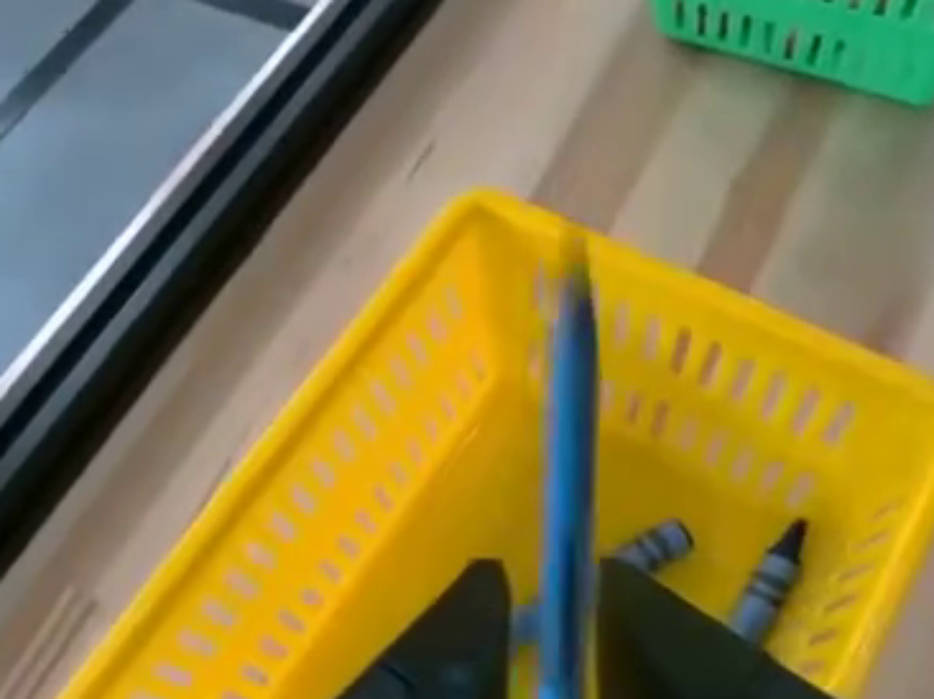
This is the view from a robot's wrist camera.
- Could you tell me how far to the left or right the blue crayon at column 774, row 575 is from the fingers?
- Right 2 in
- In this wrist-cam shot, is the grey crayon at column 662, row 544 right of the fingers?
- Yes
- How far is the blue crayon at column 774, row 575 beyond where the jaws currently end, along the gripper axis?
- 3 in
